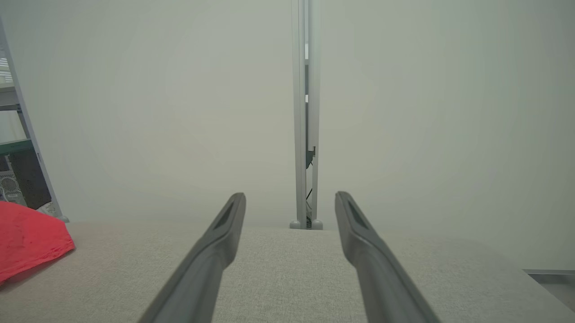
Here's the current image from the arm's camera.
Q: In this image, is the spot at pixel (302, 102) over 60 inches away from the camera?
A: No.
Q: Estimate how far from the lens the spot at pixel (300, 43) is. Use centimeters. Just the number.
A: 60.3
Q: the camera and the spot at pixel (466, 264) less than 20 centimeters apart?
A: No.
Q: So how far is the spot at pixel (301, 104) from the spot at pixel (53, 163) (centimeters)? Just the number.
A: 93.6
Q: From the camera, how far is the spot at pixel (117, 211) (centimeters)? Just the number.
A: 82.1
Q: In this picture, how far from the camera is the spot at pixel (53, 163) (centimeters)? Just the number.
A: 79.2
